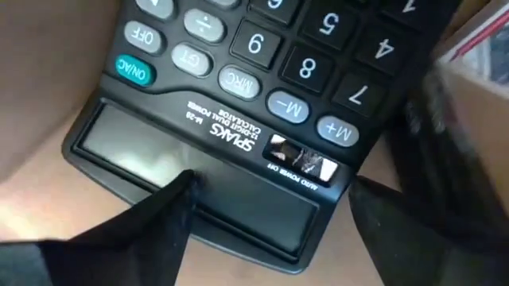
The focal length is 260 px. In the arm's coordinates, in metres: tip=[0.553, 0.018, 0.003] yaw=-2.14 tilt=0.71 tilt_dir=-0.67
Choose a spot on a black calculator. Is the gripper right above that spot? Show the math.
Black calculator: pixel (238, 87)
Where the gripper would land: (280, 187)
Error right in the image: about -0.019 m
Error up in the image: about 0.034 m
Image right, in the arm's axes = (cos(yaw), sin(yaw)) = (cos(-2.14), sin(-2.14)) = (-0.539, -0.842)
Image up, in the arm's axes = (-sin(yaw), cos(yaw)) = (0.842, -0.539)
Move = error right * image right + error up * image up = -0.019 * (-0.539, -0.842) + 0.034 * (0.842, -0.539) = (0.039, -0.002) m
New position = tip + move = (0.553, 0.018) + (0.039, -0.002) = (0.592, 0.016) m
Distance to move = sqrt(0.039^2 + (-0.002)^2) = 0.039 m
Lined up (within 0.02 m)? 0.039 >= 0.02, so no
